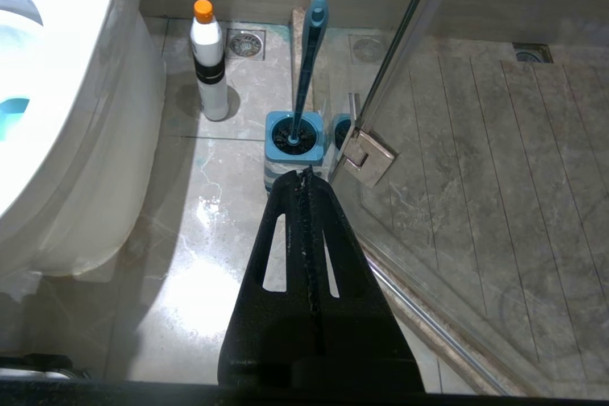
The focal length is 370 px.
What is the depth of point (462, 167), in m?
0.392
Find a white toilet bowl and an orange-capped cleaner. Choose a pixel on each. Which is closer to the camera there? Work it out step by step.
White toilet bowl: at (87, 139), depth ≈ 41.2 cm
Orange-capped cleaner: at (209, 62), depth ≈ 68.5 cm
Comparison: 41.2 < 68.5
Answer: white toilet bowl
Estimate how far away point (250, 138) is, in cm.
83.3
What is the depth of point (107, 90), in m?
0.438
